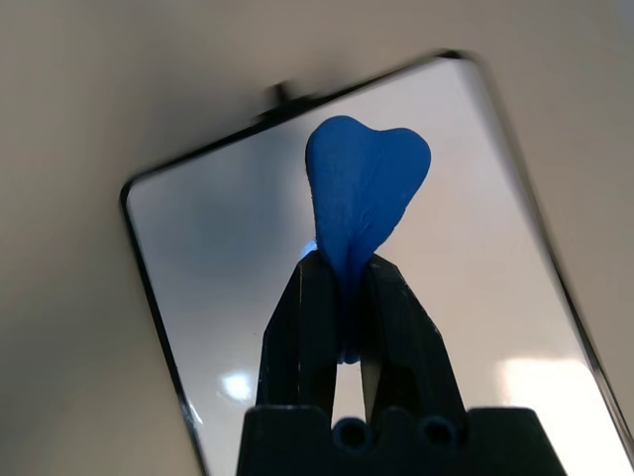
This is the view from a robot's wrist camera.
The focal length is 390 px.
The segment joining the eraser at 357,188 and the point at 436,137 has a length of 0.104m.
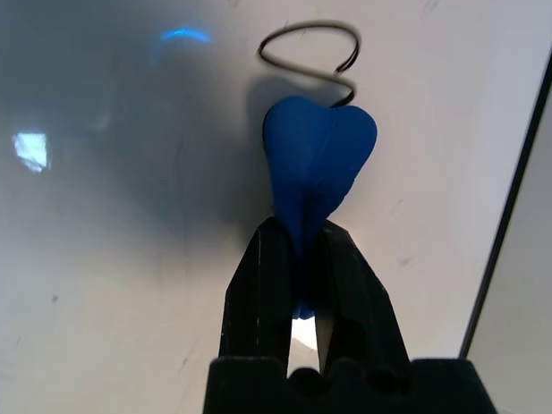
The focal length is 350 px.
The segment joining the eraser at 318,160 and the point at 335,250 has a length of 0.029m.
